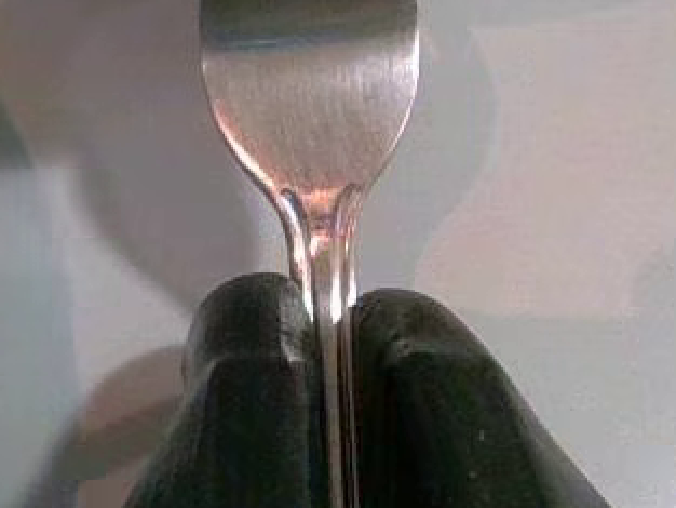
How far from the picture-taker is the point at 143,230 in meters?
0.12

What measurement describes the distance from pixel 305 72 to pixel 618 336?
5.2 cm

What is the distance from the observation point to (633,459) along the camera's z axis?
108mm

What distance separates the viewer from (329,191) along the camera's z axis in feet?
0.34

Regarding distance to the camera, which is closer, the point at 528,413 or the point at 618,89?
the point at 528,413

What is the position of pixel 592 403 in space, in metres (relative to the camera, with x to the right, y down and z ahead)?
(0.031, 0.018, 0.111)

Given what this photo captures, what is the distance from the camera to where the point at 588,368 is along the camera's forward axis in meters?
0.11

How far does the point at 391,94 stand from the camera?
10.7cm

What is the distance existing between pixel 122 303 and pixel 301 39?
0.139 feet

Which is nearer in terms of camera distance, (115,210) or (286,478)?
(286,478)

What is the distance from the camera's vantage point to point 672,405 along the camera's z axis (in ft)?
0.36

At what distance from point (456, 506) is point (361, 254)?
0.06m

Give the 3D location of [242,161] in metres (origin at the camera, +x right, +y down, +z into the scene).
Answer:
(-0.012, -0.011, 0.105)

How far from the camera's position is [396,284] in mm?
118

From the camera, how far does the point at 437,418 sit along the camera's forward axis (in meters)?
0.07

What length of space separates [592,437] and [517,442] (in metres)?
0.04

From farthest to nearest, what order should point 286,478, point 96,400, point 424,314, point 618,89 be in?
point 618,89, point 96,400, point 424,314, point 286,478

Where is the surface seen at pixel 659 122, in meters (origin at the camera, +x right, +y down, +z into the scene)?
(0.046, -0.019, 0.130)

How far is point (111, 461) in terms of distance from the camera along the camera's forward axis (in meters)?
0.11

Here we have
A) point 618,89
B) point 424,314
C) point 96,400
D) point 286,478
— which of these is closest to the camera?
point 286,478

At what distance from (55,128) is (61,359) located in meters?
0.04

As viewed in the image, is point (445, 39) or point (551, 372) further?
point (445, 39)
